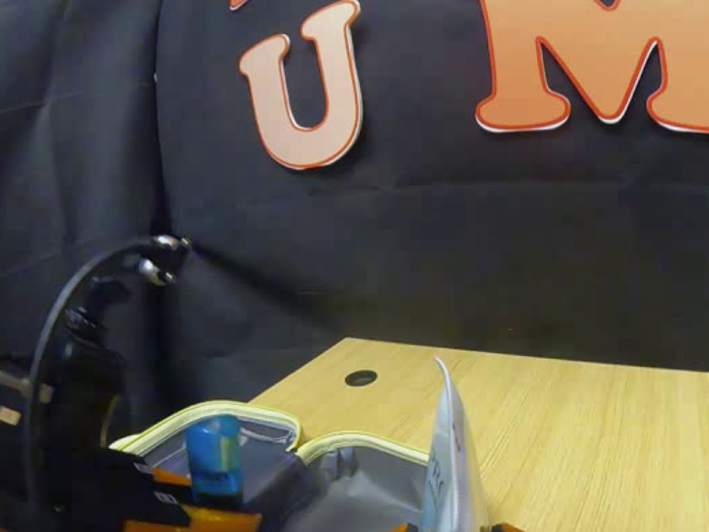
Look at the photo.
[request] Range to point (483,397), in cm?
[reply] Close to 54.4 cm.
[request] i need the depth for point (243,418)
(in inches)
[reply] Depth: 19.9 in.
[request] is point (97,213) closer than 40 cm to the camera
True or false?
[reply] False
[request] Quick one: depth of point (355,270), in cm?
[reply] The depth is 72.3 cm.
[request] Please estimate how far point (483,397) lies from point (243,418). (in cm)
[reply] That's roughly 31.8 cm.
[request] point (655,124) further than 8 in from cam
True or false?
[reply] True
